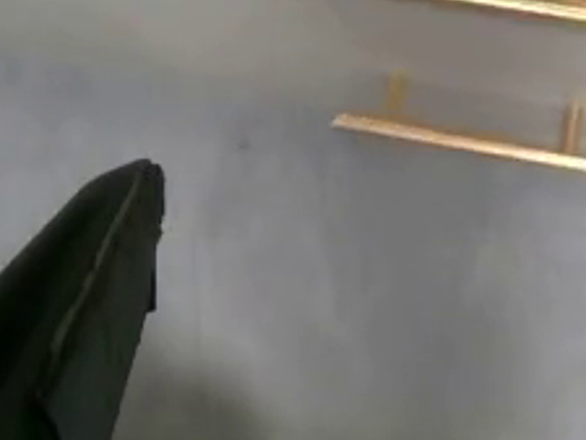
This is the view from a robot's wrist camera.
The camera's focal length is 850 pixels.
Does the camera see the point at (246, 63) at a greater distance than the point at (274, 381)? Write 1 for yes and 0 for no. 0
What's the distance from my viewpoint to the point at (82, 324)? Approximately 10.5 cm.
Compute the depth of the point at (178, 128) in camera coordinates. Somewhere near 69.3 cm.
Camera distance of the point at (352, 204)? It's 65.6 cm away.
how far between the point at (352, 204) and the point at (82, 324) Roughly 55.6 cm in a straight line.
What distance separates the point at (183, 256) from the camera? The camera is 68.3 cm from the point at (183, 256).
